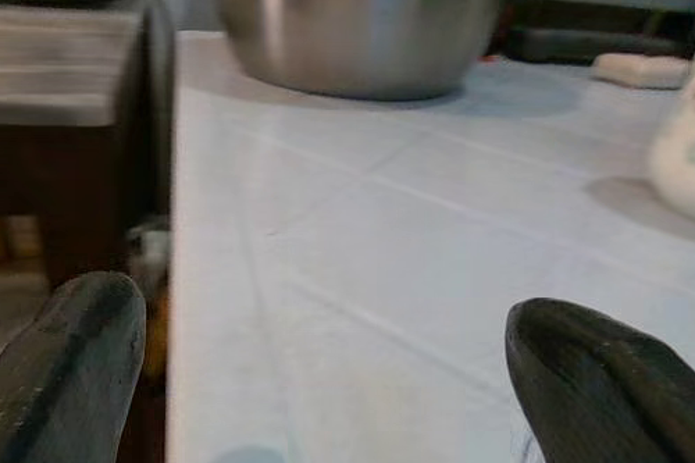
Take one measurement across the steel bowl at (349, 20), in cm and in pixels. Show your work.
Real size ~ 20.8 cm
Edge pixels: (223, 20), (495, 20)
Size in pixels = 495 - 223 = 272 px
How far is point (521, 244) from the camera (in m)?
0.240
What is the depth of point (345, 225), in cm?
24.1
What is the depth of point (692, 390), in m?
0.067
